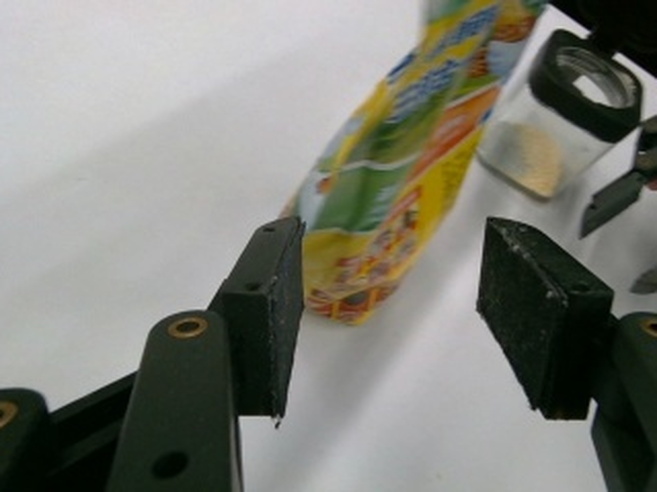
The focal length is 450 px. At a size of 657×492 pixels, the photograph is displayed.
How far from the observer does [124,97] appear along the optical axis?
263 mm

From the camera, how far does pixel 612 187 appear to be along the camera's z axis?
0.23m

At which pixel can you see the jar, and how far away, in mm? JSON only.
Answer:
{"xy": [557, 128], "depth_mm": 276}

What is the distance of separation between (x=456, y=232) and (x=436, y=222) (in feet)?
0.32

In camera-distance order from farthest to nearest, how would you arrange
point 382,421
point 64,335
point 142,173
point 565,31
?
point 565,31 → point 142,173 → point 382,421 → point 64,335

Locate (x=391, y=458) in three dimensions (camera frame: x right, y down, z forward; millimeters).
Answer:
(29, 99, 206)

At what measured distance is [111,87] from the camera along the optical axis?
0.26m

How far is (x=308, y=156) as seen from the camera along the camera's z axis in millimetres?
282

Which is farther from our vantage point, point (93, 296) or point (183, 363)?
point (93, 296)

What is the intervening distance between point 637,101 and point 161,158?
0.29 metres

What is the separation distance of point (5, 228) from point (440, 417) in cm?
22.4

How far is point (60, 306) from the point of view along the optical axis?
19.7cm

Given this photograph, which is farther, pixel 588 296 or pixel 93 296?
pixel 93 296

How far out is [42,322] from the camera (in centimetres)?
19.2

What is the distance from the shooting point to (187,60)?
0.957 ft

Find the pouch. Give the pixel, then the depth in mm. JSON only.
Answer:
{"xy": [397, 175], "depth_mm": 121}

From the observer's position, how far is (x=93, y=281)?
0.678 feet

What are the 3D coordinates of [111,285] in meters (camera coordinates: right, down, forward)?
(-0.099, 0.018, 0.208)

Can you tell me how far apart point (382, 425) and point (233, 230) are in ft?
0.41
